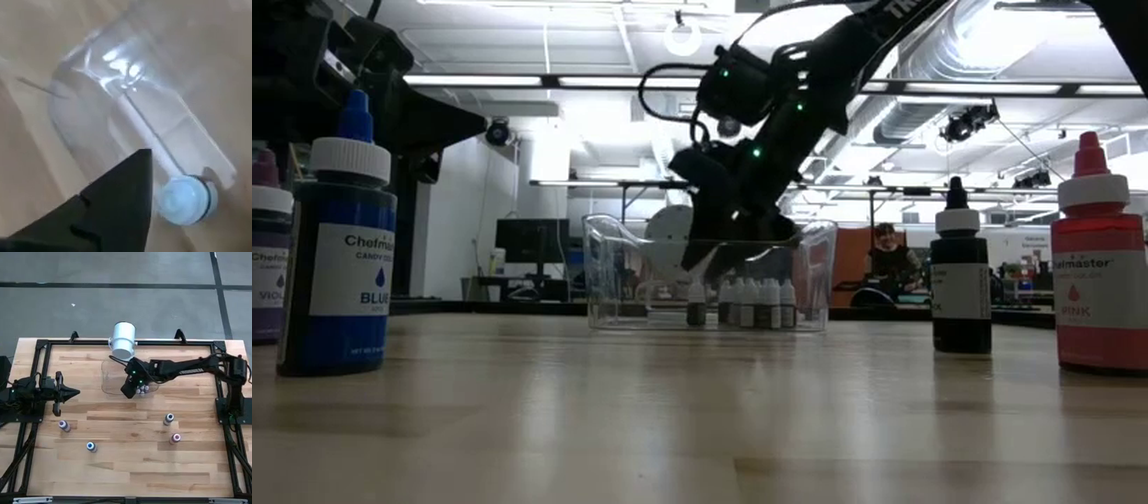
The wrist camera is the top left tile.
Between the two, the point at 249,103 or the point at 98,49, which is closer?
the point at 249,103

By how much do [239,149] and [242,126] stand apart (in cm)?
1.1

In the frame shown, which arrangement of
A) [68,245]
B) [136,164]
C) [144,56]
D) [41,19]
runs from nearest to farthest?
[68,245] → [136,164] → [144,56] → [41,19]

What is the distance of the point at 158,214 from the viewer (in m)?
0.172

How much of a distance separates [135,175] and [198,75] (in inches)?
4.02

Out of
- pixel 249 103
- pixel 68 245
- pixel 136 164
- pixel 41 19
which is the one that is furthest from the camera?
pixel 41 19

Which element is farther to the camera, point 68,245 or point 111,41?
point 111,41

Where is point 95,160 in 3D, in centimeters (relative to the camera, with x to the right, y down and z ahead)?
(-1.4, 1.7, 18.8)

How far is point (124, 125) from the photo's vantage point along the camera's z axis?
186 millimetres

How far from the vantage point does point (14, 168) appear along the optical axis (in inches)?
8.06

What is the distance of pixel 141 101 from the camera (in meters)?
0.184

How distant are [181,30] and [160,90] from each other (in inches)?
1.35

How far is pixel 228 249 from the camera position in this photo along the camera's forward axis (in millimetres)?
157

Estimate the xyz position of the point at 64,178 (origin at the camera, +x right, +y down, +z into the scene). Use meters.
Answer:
(-0.031, 0.026, 0.193)

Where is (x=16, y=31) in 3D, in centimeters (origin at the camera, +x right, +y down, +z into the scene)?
(-6.4, -5.7, 22.2)

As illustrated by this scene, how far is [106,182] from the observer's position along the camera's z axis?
0.083 meters

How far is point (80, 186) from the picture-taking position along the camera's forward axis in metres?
0.189

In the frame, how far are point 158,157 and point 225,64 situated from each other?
0.057 metres

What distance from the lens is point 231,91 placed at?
16.8 cm

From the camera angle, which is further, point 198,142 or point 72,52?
point 72,52

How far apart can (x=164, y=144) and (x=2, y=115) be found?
0.317 feet

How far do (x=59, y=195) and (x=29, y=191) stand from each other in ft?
0.059

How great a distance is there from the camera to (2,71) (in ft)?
0.721
